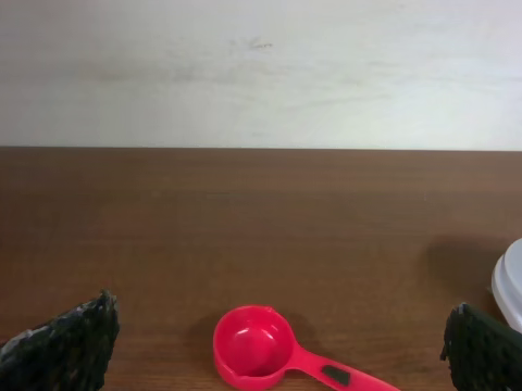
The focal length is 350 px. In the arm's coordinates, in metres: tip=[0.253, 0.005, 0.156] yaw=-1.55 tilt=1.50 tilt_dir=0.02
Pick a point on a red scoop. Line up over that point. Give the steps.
Red scoop: pixel (259, 351)
Spot straight below the gripper: below the picture
Offset right in the picture ≈ -0.022 m
Offset up in the picture ≈ 0.108 m
Picture right, in the arm's axes = (cos(yaw), sin(yaw)) = (cos(-1.55), sin(-1.55)) = (0.021, -1.000)
Picture up, in the arm's axes = (-sin(yaw), cos(yaw)) = (1.000, 0.021)
Move = offset right · picture right + offset up · picture up = -0.022 · (0.021, -1.000) + 0.108 · (1.000, 0.021) = (0.108, 0.024) m
Goal = tip + move = (0.253, 0.005) + (0.108, 0.024) = (0.361, 0.029) m
Distance to move = √(0.108² + 0.024²) = 0.111 m
Lined up before the move (within 0.02 m)? 0.111 ≥ 0.02, so no
